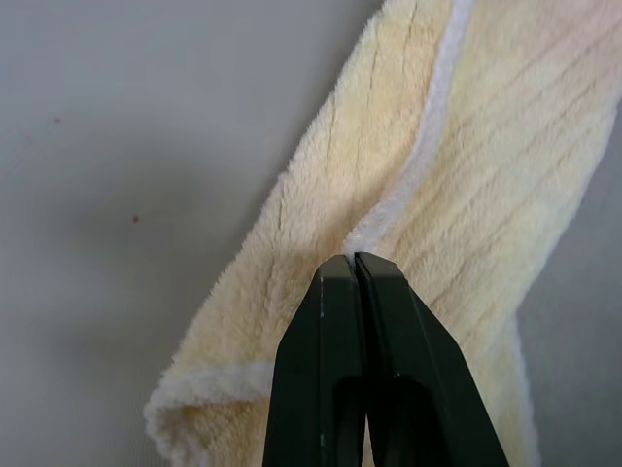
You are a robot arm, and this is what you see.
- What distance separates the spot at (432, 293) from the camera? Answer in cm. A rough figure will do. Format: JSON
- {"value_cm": 11}
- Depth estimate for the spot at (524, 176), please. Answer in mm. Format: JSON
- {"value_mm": 124}
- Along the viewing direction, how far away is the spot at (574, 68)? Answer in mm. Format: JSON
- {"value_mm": 135}
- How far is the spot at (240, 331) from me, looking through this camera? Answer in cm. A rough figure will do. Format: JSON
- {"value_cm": 10}
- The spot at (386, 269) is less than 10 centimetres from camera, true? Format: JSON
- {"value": true}
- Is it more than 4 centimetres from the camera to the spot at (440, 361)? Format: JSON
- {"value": true}
